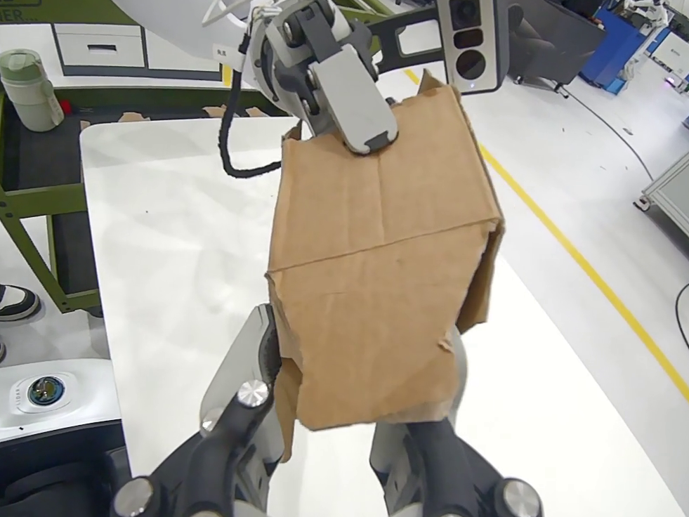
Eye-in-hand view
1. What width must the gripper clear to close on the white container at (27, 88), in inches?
approximately 3.1 in
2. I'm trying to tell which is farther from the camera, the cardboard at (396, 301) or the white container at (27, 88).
the white container
